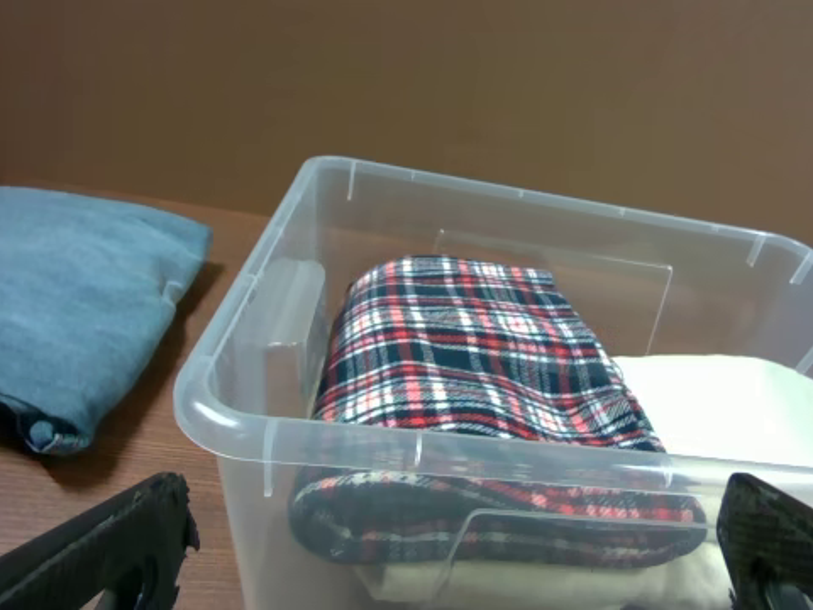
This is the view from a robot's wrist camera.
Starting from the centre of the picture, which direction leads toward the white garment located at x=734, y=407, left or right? right
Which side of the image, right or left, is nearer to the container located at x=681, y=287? right
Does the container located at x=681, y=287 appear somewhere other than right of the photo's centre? no
